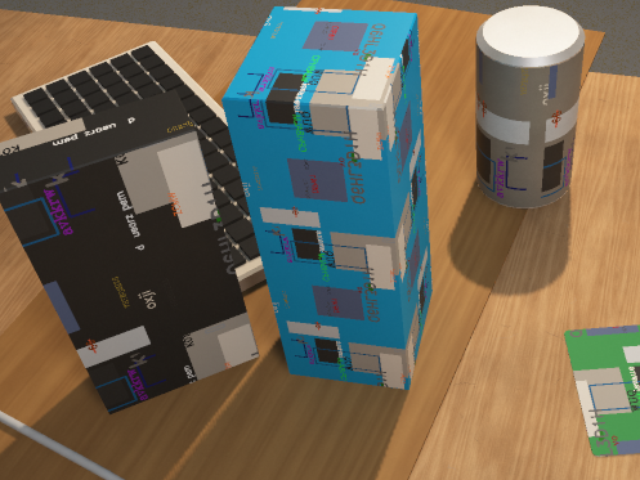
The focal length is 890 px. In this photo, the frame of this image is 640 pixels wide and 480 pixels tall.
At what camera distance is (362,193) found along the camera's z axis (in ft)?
1.323

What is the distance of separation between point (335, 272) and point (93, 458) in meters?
0.178

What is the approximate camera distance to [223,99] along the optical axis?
385 millimetres

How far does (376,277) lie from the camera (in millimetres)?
442

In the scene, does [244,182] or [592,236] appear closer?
[244,182]

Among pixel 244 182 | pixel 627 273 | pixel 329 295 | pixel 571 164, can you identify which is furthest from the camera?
pixel 571 164

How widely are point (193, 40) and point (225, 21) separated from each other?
142.2cm

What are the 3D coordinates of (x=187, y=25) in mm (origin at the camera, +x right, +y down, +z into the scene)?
(-322, -524, 2187)

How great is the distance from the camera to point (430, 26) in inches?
30.47

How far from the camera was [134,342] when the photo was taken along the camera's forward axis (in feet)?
1.608

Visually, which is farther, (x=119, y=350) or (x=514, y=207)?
(x=514, y=207)

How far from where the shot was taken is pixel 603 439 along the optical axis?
1.533 feet

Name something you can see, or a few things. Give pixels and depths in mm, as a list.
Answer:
- can (527,104): 532 mm
- box (338,187): 404 mm
- card (626,391): 486 mm

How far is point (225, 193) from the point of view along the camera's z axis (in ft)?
2.053

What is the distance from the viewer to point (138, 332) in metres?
0.486

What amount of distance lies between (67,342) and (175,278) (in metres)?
0.131

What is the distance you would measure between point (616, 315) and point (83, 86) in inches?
18.14

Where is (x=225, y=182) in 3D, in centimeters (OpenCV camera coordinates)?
(-6.6, -4.1, 63.0)
